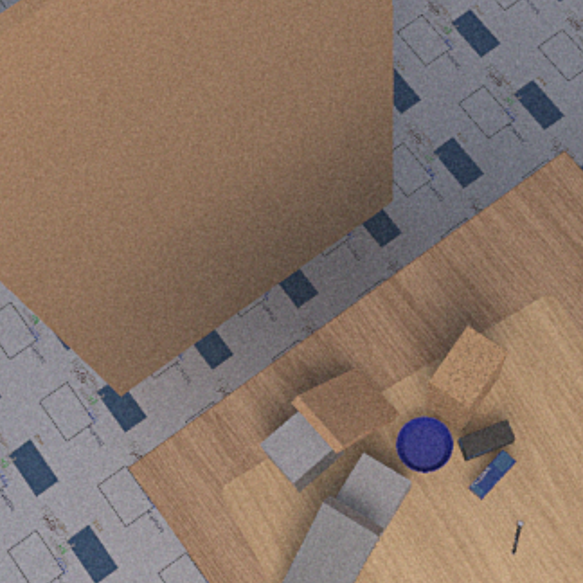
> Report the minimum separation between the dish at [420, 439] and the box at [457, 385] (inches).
roughly 0.3 inches
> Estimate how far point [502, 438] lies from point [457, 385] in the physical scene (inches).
roughly 4.2 inches
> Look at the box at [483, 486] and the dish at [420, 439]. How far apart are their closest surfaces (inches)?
roughly 1.3 inches
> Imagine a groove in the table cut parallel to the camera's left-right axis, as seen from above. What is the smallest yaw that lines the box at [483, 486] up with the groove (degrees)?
roughly 46 degrees
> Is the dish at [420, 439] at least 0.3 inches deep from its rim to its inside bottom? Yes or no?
yes
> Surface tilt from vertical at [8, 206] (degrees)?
roughly 0 degrees
